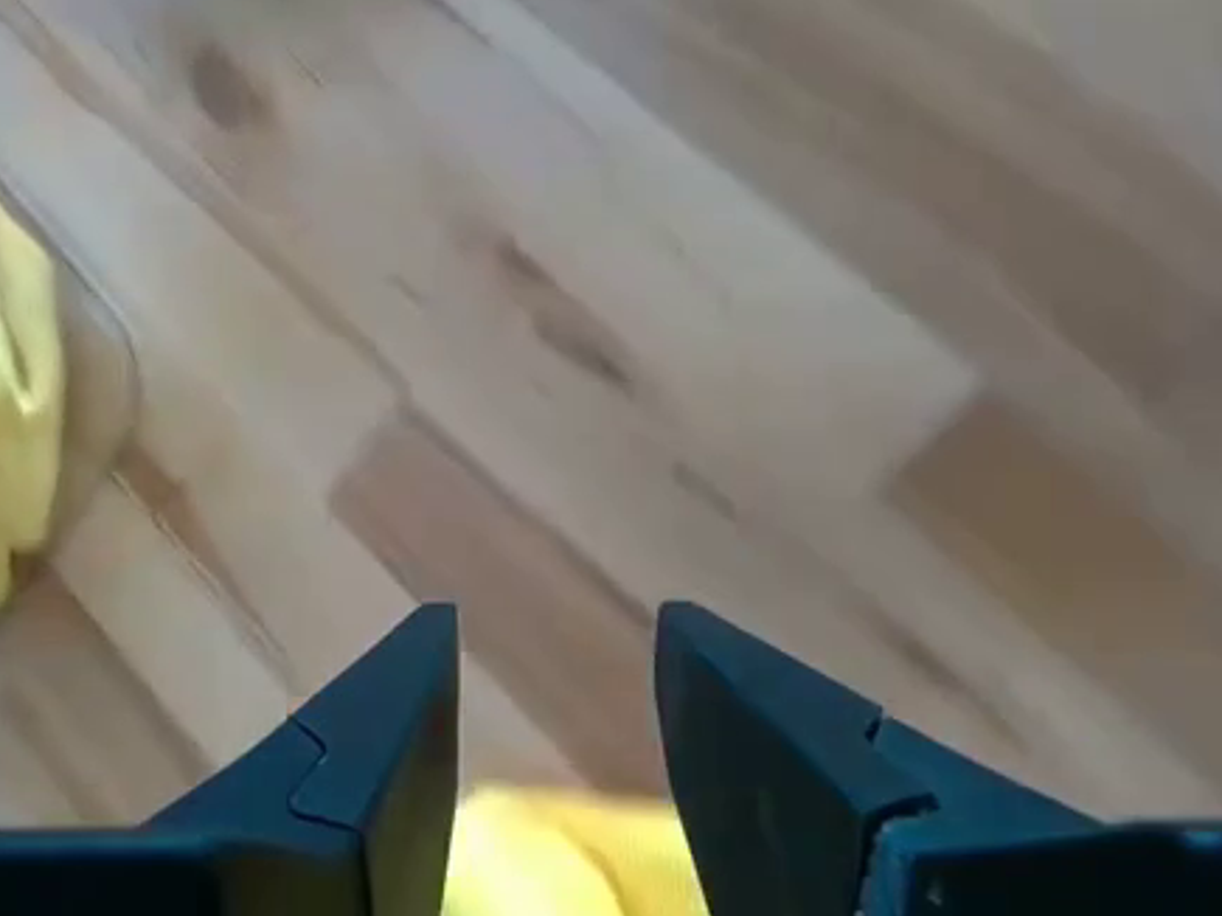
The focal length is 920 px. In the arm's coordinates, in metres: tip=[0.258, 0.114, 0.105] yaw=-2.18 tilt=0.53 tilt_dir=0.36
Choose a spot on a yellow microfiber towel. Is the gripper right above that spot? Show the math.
Yellow microfiber towel: at (574, 900)
Where the gripper would land: (745, 538)
Offset right in the image: about -0.032 m
Offset up in the image: about -0.083 m
Image right, in the arm's axes = (cos(yaw), sin(yaw)) = (cos(-2.18), sin(-2.18)) = (-0.572, -0.820)
Image up, in the arm's axes = (-sin(yaw), cos(yaw)) = (0.820, -0.572)
Move = offset right * image right + offset up * image up = -0.032 * (-0.572, -0.820) + (-0.083) * (0.820, -0.572) = (-0.050, 0.074) m
Target = tip + move = (0.258, 0.114) + (-0.050, 0.074) = (0.208, 0.188) m
Distance to move = sqrt((-0.050)^2 + 0.074^2) = 0.089 m
Lined up (within 0.02 m)? 0.089 >= 0.02, so no
